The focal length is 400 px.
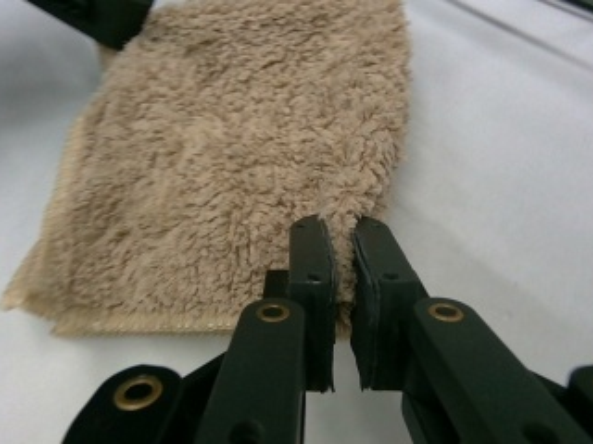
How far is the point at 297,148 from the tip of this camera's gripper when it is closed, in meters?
0.033

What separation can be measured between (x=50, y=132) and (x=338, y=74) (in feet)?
0.443

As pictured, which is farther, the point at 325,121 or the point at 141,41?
the point at 141,41

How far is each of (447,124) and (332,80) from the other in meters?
0.045

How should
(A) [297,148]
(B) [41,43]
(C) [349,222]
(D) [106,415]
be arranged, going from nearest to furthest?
(D) [106,415], (C) [349,222], (A) [297,148], (B) [41,43]

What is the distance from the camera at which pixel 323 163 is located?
119 mm

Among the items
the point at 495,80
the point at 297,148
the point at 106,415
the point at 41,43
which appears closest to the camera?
the point at 106,415

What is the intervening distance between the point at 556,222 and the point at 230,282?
9.8cm

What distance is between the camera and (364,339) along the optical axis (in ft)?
0.266

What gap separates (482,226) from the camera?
124 millimetres

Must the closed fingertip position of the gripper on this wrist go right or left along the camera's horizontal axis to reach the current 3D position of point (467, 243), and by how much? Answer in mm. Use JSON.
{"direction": "right", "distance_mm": 42}

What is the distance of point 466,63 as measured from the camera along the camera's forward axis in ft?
0.512

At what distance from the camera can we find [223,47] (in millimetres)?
159

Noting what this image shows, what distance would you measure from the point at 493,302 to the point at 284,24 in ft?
0.408

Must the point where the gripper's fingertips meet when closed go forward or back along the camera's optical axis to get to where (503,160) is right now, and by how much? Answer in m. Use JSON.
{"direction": "forward", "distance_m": 0.021}

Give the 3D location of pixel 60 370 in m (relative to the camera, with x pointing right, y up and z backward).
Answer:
(-0.075, -0.047, -0.128)

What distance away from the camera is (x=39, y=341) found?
0.134 metres

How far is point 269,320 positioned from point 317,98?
0.301 feet

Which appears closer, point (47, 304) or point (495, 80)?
point (47, 304)

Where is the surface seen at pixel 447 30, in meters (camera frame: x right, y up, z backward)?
(0.063, 0.080, -0.167)

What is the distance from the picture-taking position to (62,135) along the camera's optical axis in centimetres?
18.2

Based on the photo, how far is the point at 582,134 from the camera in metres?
0.132

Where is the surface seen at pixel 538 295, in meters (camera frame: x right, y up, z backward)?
(0.068, -0.020, -0.111)

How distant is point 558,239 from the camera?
0.385ft

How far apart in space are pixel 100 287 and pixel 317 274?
0.069 metres

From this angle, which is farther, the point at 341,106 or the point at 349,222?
the point at 341,106

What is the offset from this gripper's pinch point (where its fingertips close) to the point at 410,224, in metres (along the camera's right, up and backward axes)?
(0.026, 0.006, -0.016)
